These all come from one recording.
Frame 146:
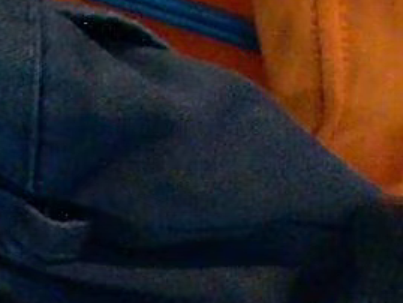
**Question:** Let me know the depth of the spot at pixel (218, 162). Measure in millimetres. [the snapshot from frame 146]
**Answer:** I'd say 97 mm.

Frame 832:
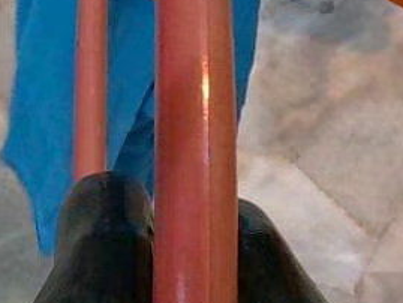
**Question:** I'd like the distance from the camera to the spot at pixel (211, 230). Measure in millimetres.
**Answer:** Roughly 65 mm from the viewpoint.

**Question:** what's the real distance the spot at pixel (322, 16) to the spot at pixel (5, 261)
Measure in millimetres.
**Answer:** About 571 mm.

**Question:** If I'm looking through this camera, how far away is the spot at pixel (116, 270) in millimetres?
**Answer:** The depth is 65 mm.

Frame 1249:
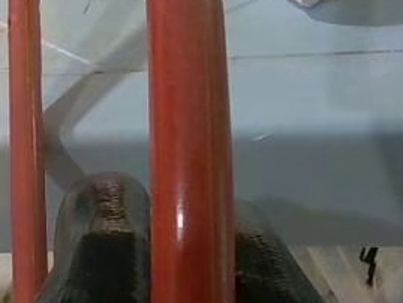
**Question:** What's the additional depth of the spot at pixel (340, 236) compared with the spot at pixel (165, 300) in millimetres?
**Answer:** Something like 92 mm.

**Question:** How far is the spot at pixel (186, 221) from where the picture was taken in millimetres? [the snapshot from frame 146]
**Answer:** The depth is 99 mm.

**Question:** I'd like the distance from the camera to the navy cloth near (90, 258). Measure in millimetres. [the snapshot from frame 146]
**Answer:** I'd estimate 100 mm.

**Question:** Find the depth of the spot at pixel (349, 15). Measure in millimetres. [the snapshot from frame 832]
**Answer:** Approximately 923 mm.

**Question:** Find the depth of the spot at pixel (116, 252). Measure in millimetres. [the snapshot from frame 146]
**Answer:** Maybe 102 mm.

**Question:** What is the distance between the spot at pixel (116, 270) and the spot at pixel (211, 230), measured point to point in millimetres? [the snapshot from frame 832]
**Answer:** Roughly 11 mm in a straight line.

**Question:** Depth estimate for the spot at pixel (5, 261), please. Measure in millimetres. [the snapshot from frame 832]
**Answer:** 766 mm from the camera.

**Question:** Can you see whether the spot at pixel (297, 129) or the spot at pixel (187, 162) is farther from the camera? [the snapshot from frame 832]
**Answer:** The spot at pixel (297, 129) is more distant.

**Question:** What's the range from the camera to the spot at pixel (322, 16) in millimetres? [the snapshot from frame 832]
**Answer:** The spot at pixel (322, 16) sits about 922 mm away.

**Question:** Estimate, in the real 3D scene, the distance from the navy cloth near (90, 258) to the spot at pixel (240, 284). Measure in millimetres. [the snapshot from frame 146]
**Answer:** Approximately 26 mm.

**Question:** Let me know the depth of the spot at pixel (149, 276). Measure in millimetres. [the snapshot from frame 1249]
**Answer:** 66 mm.

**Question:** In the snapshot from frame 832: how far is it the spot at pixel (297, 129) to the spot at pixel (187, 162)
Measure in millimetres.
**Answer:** approx 781 mm

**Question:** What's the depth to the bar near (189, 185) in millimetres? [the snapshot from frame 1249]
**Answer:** The depth is 62 mm.

